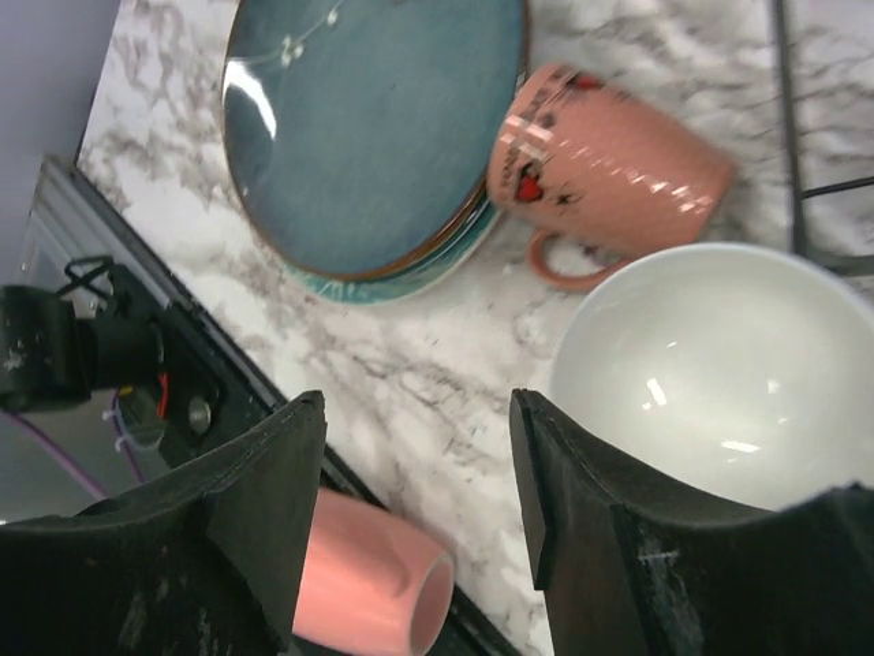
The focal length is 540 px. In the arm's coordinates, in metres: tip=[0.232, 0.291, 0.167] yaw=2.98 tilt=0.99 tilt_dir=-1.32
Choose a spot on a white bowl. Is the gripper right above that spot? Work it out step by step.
White bowl: at (717, 361)
Going straight down, the gripper lands at: (587, 367)
Gap right in the picture ≈ 0.061 m
Gap up in the picture ≈ 0.004 m
Picture right, in the arm's axes = (cos(yaw), sin(yaw)) = (cos(2.98), sin(2.98)) = (-0.987, 0.161)
Picture up, in the arm's axes = (-sin(yaw), cos(yaw)) = (-0.161, -0.987)
Move = gap right × picture right + gap up × picture up = 0.061 × (-0.987, 0.161) + 0.004 × (-0.161, -0.987) = (-0.061, 0.006) m
Goal = tip + move = (0.232, 0.291) + (-0.061, 0.006) = (0.171, 0.297) m
Distance to move = √((-0.061)² + 0.006²) = 0.061 m
Lined up (within 0.02 m)? 0.061 ≥ 0.02, so no
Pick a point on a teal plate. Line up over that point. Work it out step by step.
Teal plate: at (372, 293)
Going straight down, the gripper lands at: (587, 367)
Gap right in the picture ≈ -0.119 m
Gap up in the picture ≈ 0.043 m
Picture right, in the arm's axes = (cos(yaw), sin(yaw)) = (cos(2.98), sin(2.98)) = (-0.987, 0.161)
Picture up, in the arm's axes = (-sin(yaw), cos(yaw)) = (-0.161, -0.987)
Move = gap right × picture right + gap up × picture up = -0.119 × (-0.987, 0.161) + 0.043 × (-0.161, -0.987) = (0.111, -0.062) m
Goal = tip + move = (0.232, 0.291) + (0.111, -0.062) = (0.343, 0.229) m
Distance to move = √(0.111² + (-0.062)²) = 0.127 m
Already lined up (within 0.02 m)? 0.127 ≥ 0.02, so no
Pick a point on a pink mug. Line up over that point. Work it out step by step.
Pink mug: at (377, 584)
Going straight down, the gripper lands at: (587, 367)
Gap right in the picture ≈ -0.093 m
Gap up in the picture ≈ -0.110 m
Picture right, in the arm's axes = (cos(yaw), sin(yaw)) = (cos(2.98), sin(2.98)) = (-0.987, 0.161)
Picture up, in the arm's axes = (-sin(yaw), cos(yaw)) = (-0.161, -0.987)
Move = gap right × picture right + gap up × picture up = -0.093 × (-0.987, 0.161) + (-0.110) × (-0.161, -0.987) = (0.110, 0.094) m
Goal = tip + move = (0.232, 0.291) + (0.110, 0.094) = (0.342, 0.385) m
Distance to move = √(0.110² + 0.094²) = 0.145 m
Already lined up (within 0.02 m)? 0.145 ≥ 0.02, so no
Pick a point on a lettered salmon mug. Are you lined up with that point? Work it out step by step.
Lettered salmon mug: at (590, 163)
Going straight down, the gripper lands at: (587, 367)
Gap right in the picture ≈ 0.024 m
Gap up in the picture ≈ 0.085 m
Picture right, in the arm's axes = (cos(yaw), sin(yaw)) = (cos(2.98), sin(2.98)) = (-0.987, 0.161)
Picture up, in the arm's axes = (-sin(yaw), cos(yaw)) = (-0.161, -0.987)
Move = gap right × picture right + gap up × picture up = 0.024 × (-0.987, 0.161) + 0.085 × (-0.161, -0.987) = (-0.037, -0.080) m
Goal = tip + move = (0.232, 0.291) + (-0.037, -0.080) = (0.195, 0.211) m
Distance to move = √((-0.037)² + (-0.080)²) = 0.088 m
Lined up (within 0.02 m)? 0.088 ≥ 0.02, so no
